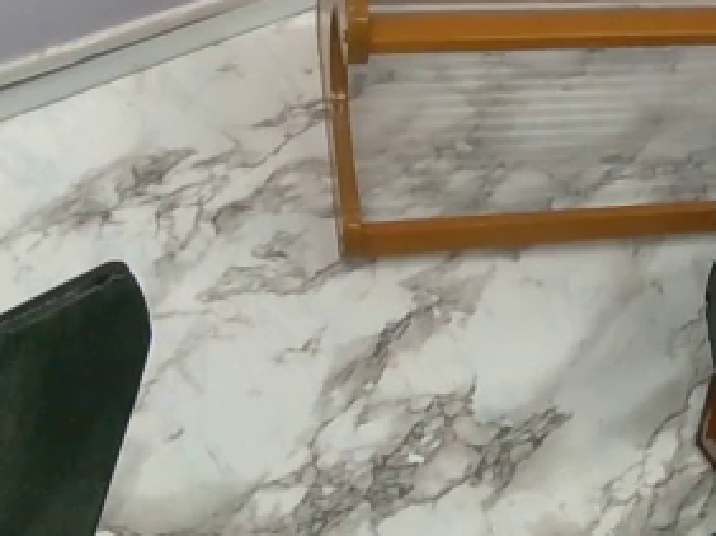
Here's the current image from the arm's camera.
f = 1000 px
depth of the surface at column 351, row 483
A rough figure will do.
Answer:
~54 centimeters
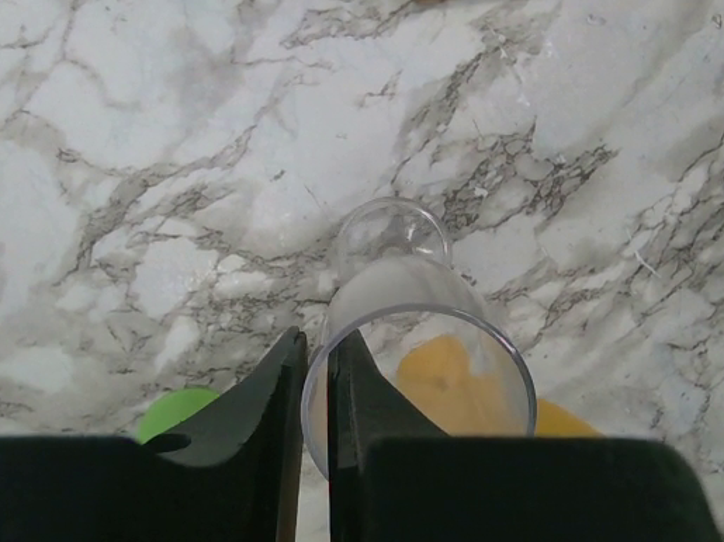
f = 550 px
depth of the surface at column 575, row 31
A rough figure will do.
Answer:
~34 centimeters
